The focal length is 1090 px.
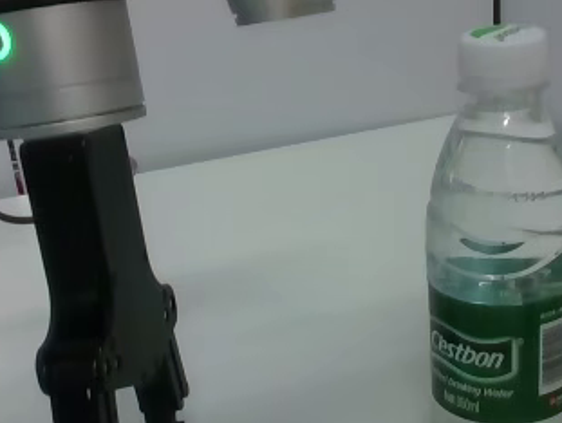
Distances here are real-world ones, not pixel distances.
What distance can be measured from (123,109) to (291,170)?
46.4 cm

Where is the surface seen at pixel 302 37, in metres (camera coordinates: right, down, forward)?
(0.017, -0.137, 0.873)

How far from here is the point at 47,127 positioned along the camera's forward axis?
369mm

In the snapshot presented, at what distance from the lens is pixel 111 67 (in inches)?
14.67

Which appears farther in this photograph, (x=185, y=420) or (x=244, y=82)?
(x=244, y=82)

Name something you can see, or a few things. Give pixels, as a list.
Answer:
- clear plastic water bottle (503, 253)

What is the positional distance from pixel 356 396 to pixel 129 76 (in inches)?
8.29

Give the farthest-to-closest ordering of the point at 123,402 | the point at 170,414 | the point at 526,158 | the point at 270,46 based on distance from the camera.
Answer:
the point at 270,46
the point at 123,402
the point at 170,414
the point at 526,158

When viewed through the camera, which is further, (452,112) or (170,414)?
(452,112)

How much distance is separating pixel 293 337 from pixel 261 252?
121 millimetres

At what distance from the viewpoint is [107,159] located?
1.269 ft

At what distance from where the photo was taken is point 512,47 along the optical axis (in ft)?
1.276

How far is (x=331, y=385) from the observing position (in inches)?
20.77

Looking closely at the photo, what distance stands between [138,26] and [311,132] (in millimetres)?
167

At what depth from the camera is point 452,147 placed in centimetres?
42.1

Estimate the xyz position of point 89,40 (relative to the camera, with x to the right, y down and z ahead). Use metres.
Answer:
(-0.063, -0.056, 0.366)

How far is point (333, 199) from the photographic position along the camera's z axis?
30.37 inches

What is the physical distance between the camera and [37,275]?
2.247ft
